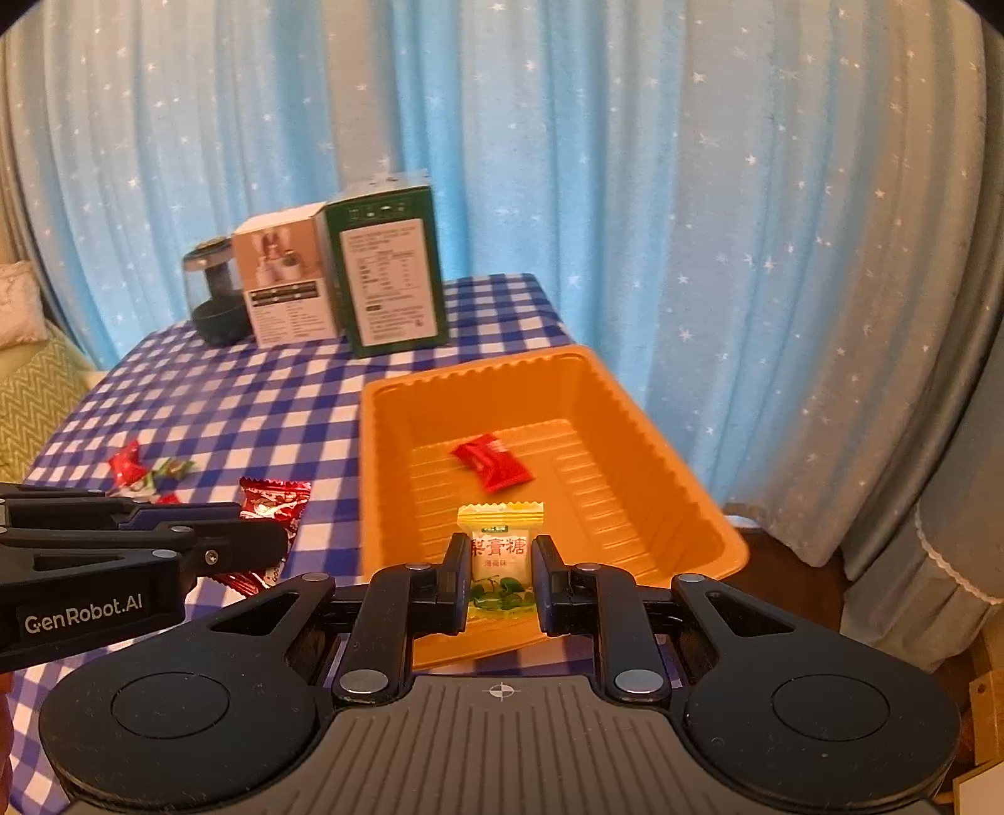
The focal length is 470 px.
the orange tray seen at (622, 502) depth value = 36 cm
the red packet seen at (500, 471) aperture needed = 3 cm
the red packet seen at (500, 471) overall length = 5 cm
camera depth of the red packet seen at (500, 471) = 38 cm
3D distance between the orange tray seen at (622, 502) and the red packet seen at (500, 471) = 10 cm
